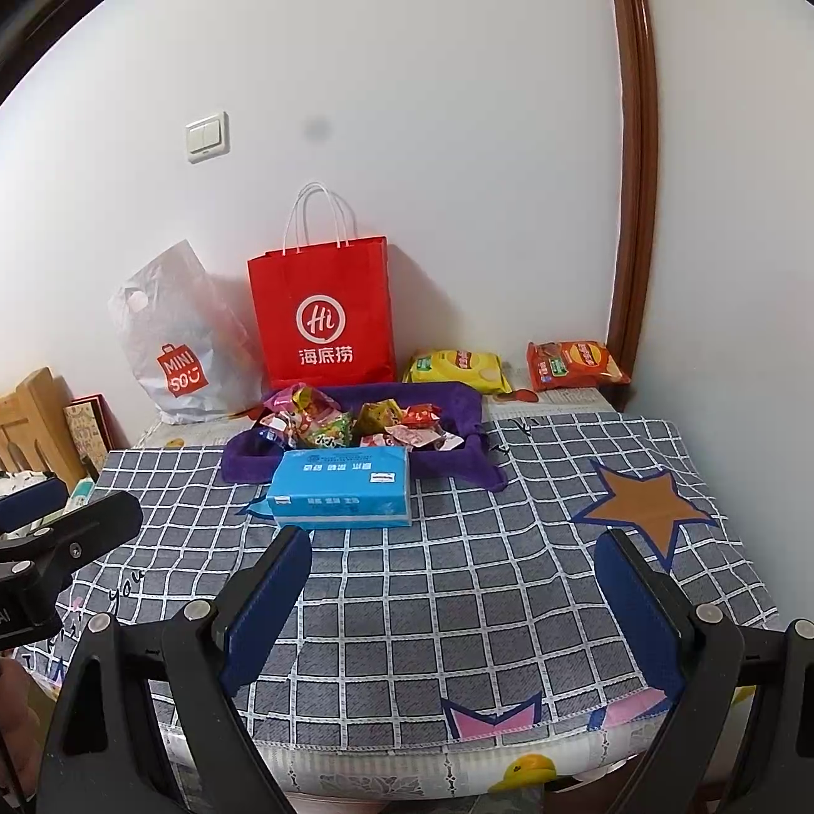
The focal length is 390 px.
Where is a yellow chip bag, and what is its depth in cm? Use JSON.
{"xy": [478, 371], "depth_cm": 69.1}
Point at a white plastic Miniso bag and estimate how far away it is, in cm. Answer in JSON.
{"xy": [186, 345], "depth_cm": 52.9}
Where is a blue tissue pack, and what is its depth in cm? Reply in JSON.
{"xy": [357, 487], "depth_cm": 39.2}
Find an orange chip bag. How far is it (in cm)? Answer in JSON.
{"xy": [555, 363], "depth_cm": 71.8}
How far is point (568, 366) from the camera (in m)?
0.712
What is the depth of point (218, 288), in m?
0.617
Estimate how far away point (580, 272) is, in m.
0.706
